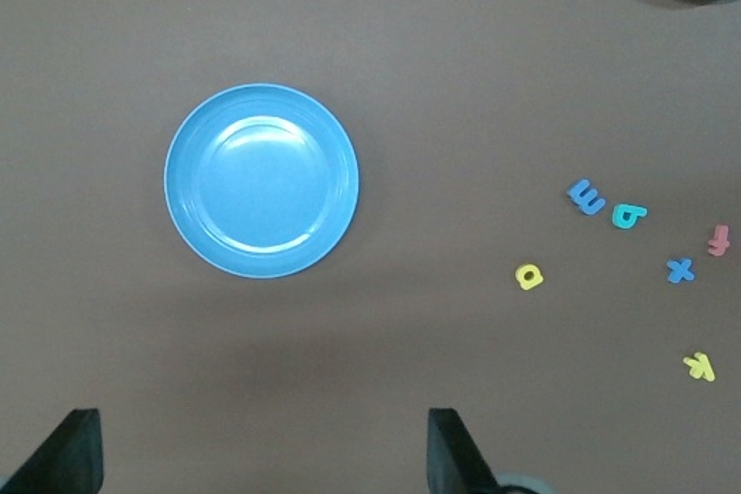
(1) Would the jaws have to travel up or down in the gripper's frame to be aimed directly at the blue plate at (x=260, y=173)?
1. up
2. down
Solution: 1.
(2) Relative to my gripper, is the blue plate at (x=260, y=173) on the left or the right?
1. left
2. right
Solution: 1.
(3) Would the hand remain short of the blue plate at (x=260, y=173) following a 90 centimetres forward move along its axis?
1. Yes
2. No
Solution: 2.
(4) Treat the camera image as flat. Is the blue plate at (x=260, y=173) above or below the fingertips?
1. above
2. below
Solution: 1.
